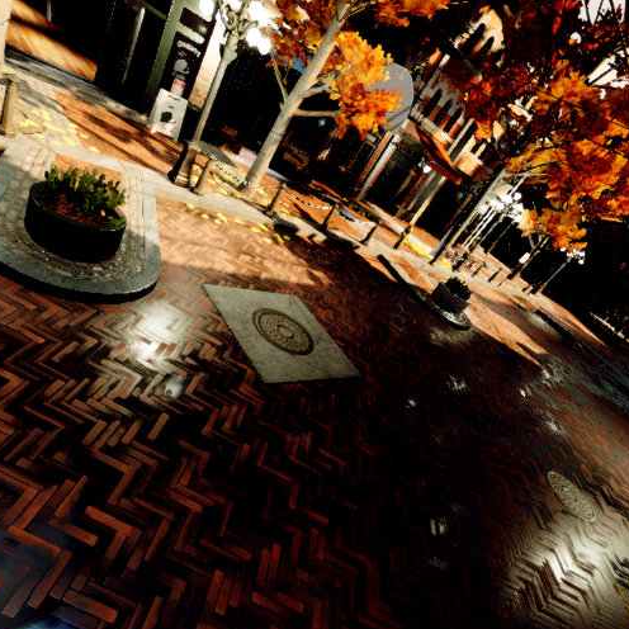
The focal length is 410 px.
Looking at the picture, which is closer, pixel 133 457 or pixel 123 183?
pixel 133 457

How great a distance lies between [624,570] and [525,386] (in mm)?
5176

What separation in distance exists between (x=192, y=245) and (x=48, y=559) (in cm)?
538

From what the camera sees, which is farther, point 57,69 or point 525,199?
point 525,199

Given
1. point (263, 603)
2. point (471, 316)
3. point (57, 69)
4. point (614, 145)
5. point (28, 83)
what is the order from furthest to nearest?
point (614, 145)
point (471, 316)
point (57, 69)
point (28, 83)
point (263, 603)

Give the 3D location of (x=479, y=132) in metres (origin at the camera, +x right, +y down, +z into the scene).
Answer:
(6.35, -6.99, 16.81)

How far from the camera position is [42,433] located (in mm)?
2983

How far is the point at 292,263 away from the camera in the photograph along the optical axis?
8.87m

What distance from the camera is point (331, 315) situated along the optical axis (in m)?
7.79

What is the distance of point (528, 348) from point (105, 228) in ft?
46.2

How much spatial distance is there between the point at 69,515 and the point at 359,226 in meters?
13.6

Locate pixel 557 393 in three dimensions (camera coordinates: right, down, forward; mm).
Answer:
(6848, 2297, 11883)

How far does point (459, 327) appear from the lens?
11.6 m

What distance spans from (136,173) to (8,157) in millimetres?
2367

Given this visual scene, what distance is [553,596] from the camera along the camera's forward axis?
4.74m

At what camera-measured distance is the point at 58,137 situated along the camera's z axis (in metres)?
7.20

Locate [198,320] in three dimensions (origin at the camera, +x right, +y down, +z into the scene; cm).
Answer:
(-156, 9, 532)

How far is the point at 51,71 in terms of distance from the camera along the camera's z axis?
983 centimetres

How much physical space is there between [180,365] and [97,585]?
2.35 m

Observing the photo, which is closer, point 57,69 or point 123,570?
point 123,570

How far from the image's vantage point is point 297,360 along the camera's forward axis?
19.1 feet

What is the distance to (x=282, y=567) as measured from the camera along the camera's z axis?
3182 mm

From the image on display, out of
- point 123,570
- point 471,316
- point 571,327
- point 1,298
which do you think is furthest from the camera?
point 571,327
